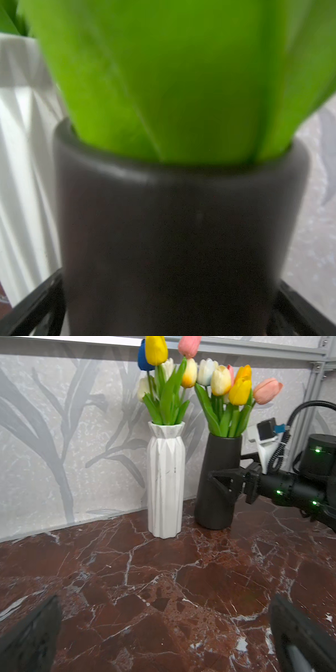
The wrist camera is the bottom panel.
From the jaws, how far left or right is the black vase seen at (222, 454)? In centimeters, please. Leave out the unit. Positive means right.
+12.6
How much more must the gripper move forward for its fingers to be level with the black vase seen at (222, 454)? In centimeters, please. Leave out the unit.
35.9
